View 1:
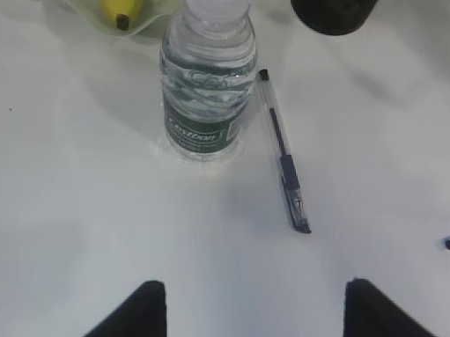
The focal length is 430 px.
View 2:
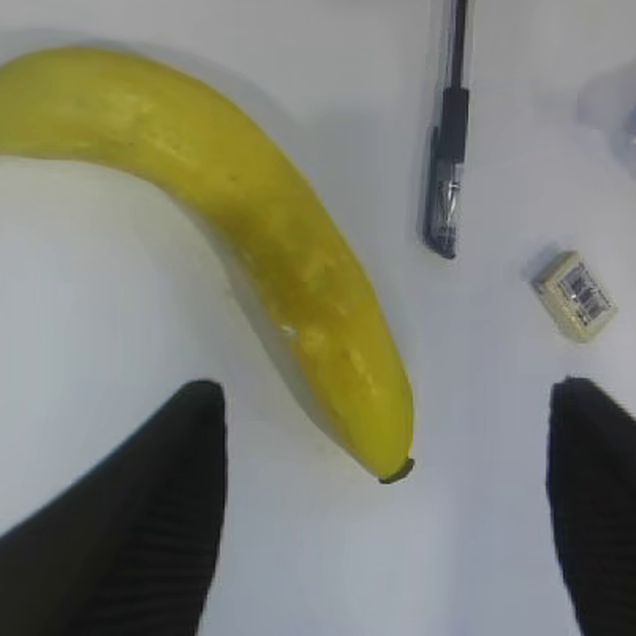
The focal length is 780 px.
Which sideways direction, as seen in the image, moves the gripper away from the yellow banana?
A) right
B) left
A) right

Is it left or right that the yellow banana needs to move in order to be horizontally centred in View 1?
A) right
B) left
A) right

